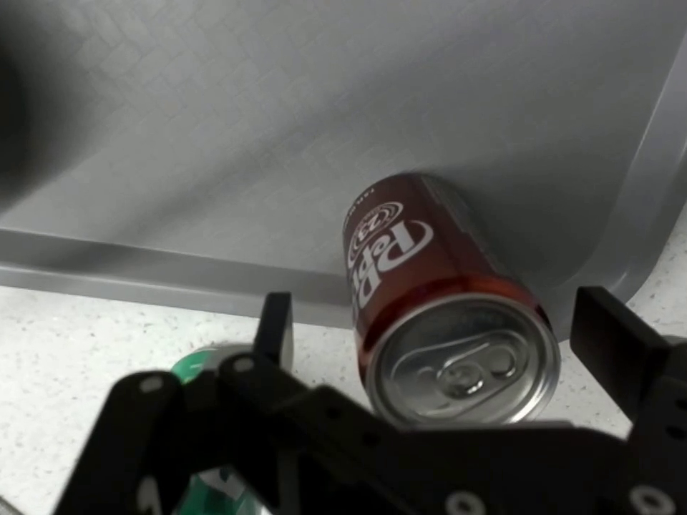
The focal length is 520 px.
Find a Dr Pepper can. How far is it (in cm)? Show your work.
Position in the image: (431, 272)
Endpoints: (352, 311), (527, 288)
Span in pixels = √((527 − 352)² + (311 − 288)²) = 177 px
Real span ≈ 5.1 cm
Distance from the camera = focal length × real span ÷ span in pixels = 520 × 5.1 ÷ 177 = 15.0 cm
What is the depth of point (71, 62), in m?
0.20
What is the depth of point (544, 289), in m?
0.26
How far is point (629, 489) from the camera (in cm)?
7.0
